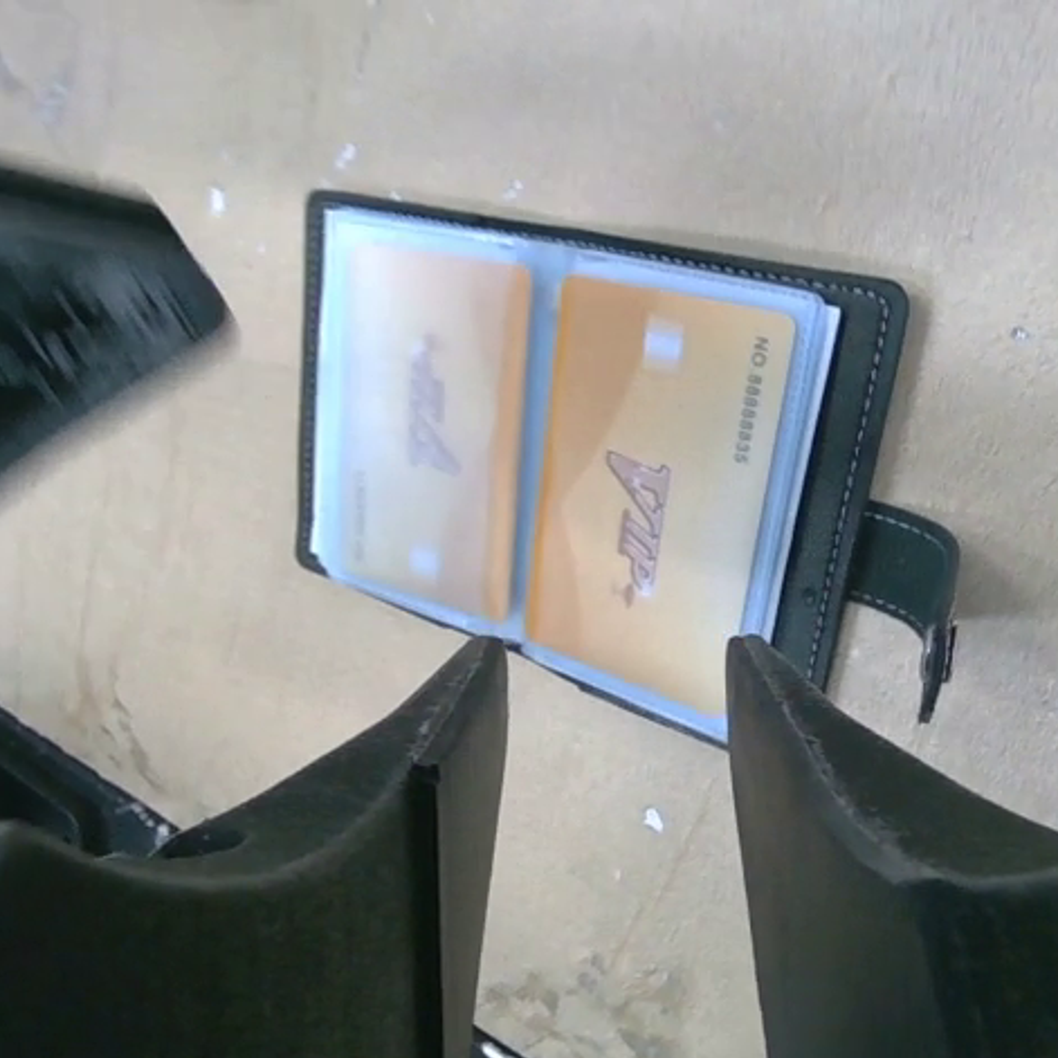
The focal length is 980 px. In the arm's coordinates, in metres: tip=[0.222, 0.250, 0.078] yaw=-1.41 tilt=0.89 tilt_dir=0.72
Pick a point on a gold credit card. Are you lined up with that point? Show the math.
Gold credit card: pixel (668, 358)
Where the gripper would land if lowered vertically: (773, 587)
Gap right in the picture ~ -0.025 m
Gap up in the picture ~ 0.046 m
Picture right, in the arm's axes = (cos(yaw), sin(yaw)) = (cos(-1.41), sin(-1.41)) = (0.160, -0.987)
Picture up, in the arm's axes = (-sin(yaw), cos(yaw)) = (0.987, 0.160)
Move = gap right * picture right + gap up * picture up = -0.025 * (0.160, -0.987) + 0.046 * (0.987, 0.160) = (0.041, 0.032) m
Target = tip + move = (0.222, 0.250) + (0.041, 0.032) = (0.263, 0.282) m
Length of the move = sqrt(0.041**2 + 0.032**2) = 0.052 m
Lined up (within 0.02 m)? 0.052 >= 0.02, so no
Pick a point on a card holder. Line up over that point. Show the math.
Card holder: pixel (609, 297)
Where the gripper would land if lowered vertically: (773, 587)
Gap right in the picture ~ -0.040 m
Gap up in the picture ~ 0.058 m
Picture right, in the arm's axes = (cos(yaw), sin(yaw)) = (cos(-1.41), sin(-1.41)) = (0.160, -0.987)
Picture up, in the arm's axes = (-sin(yaw), cos(yaw)) = (0.987, 0.160)
Move = gap right * picture right + gap up * picture up = -0.040 * (0.160, -0.987) + 0.058 * (0.987, 0.160) = (0.051, 0.049) m
Target = tip + move = (0.222, 0.250) + (0.051, 0.049) = (0.273, 0.299) m
Length of the move = sqrt(0.051**2 + 0.049**2) = 0.071 m
Lined up before the move (within 0.02 m)? 0.071 >= 0.02, so no
